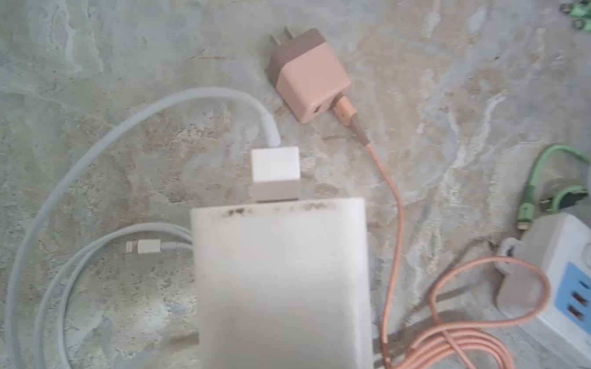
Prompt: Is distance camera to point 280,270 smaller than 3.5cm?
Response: No.

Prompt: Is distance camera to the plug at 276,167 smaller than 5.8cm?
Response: No.

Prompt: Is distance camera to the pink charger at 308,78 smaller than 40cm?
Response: Yes.

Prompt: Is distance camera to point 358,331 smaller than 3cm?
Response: No.

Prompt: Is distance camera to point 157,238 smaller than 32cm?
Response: Yes.

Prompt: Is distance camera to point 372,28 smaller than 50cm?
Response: Yes.

